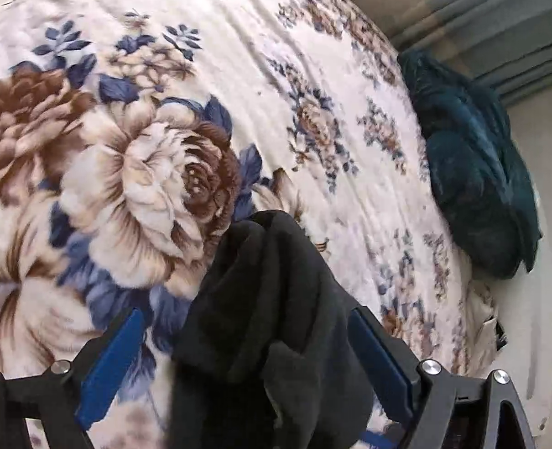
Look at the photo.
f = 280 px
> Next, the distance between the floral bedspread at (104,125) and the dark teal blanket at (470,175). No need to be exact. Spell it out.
Ninety-one centimetres
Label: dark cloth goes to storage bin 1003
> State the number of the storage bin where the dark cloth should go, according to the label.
The dark cloth should go to storage bin 1003.
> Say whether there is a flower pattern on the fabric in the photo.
Yes, the pale fabric has a pattern of large and small flowers.
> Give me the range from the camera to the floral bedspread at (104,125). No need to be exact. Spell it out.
Twenty-one centimetres
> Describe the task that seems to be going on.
The gripper seems to be picking up or placing a piece of dark fabric on a bed.
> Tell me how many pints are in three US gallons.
There are 24 US pints in three US gallons.
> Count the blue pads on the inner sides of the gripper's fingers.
There are two blue pads on the gripper's fingers.
